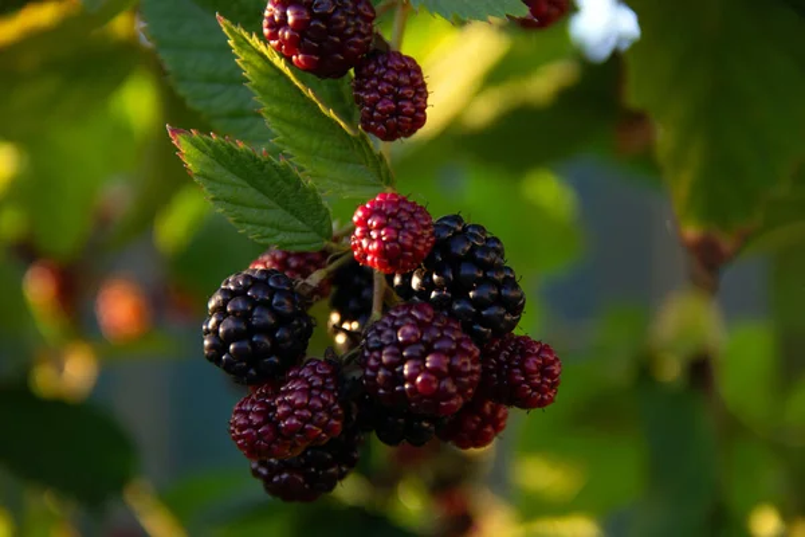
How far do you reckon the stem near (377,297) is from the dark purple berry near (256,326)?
About 2.0 cm apart.
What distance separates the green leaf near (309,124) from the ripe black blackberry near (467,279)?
My estimate is 3.6 cm.
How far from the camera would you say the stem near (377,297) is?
About 22.6 cm.
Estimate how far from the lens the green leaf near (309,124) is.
Somewhere near 22.6 cm.
